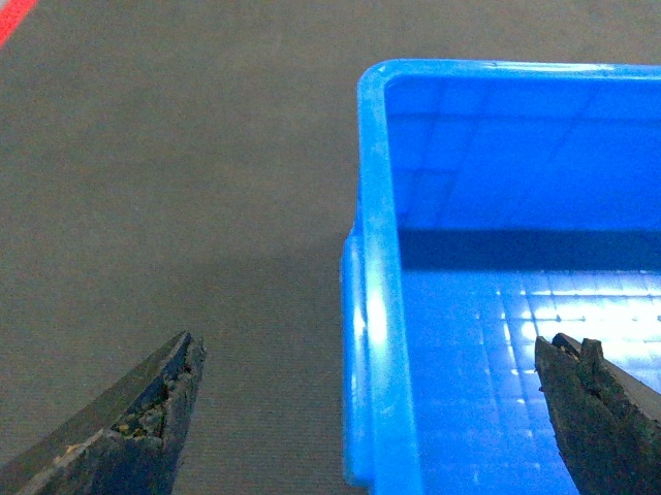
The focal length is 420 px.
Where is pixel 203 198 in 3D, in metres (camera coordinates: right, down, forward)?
(-0.131, -0.057, 0.403)

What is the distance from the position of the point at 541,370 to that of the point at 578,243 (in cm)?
31.9

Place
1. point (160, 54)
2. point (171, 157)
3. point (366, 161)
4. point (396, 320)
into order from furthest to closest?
1. point (160, 54)
2. point (171, 157)
3. point (366, 161)
4. point (396, 320)

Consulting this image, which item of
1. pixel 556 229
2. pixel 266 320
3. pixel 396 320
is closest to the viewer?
pixel 396 320

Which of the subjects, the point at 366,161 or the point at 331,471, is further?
the point at 331,471

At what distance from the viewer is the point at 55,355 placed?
0.313 m

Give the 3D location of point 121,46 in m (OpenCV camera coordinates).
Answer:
(-0.288, -0.279, 0.548)

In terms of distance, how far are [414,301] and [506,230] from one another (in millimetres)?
113

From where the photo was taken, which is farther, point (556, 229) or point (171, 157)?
point (171, 157)

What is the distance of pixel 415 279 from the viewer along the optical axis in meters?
0.350

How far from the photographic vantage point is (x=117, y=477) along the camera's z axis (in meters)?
0.066

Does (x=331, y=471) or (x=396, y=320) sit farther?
(x=331, y=471)

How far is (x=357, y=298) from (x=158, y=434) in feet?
0.305

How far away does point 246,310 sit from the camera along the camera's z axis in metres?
0.337

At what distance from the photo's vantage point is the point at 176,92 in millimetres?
497

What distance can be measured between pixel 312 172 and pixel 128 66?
0.302 meters

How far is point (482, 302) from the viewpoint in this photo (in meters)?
0.343

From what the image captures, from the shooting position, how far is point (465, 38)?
55.9 centimetres

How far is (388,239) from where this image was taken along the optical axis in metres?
0.182

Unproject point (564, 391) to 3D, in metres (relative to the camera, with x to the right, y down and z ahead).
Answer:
(0.050, 0.030, 0.093)

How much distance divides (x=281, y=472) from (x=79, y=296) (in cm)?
21.7

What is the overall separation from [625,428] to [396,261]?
0.353 ft

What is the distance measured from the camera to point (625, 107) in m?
0.257
